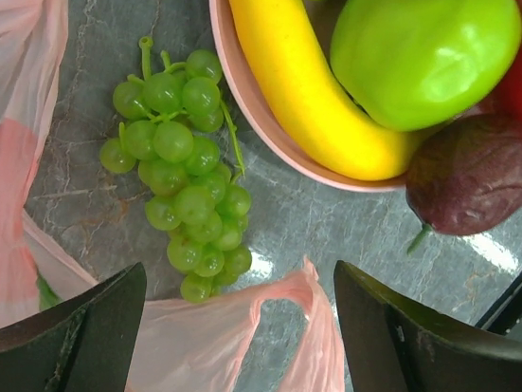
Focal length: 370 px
From fingertips to the plum located at (472,173), what's the distance? Answer: 4.7 inches.
Still short of the banana located at (308,102) after the jaws advance 1.7 inches straight ahead? Answer: Yes.
If I wanted my jaws lined up with the banana located at (308,102), how far would I slide sideways? Answer: 1.3 inches right.
